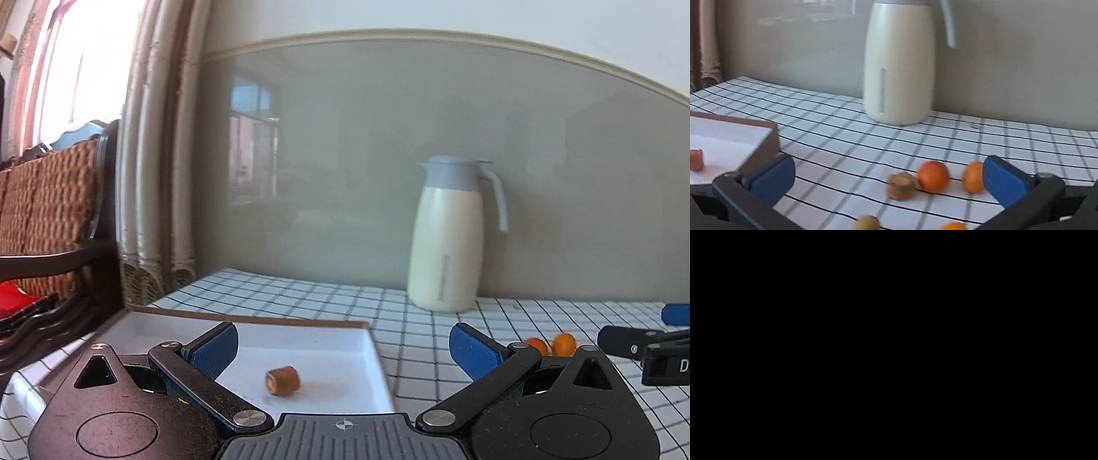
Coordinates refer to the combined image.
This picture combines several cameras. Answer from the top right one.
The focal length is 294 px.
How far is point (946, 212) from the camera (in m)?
0.312
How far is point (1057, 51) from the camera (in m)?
0.513
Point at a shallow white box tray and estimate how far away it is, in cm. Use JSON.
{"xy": [747, 131], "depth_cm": 41.4}
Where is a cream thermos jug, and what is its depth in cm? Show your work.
Location: (901, 52)
Edge pixels: (865, 42), (935, 54)
Apparent size = √((935 − 865)² + (54 − 42)²) = 71 px
Actual size ≈ 12.9 cm
Distance = focal length × actual size / apparent size = 294 × 12.9 / 71 = 53.4 cm
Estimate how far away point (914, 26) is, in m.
0.491
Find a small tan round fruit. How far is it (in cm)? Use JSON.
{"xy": [867, 226], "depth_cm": 26.1}
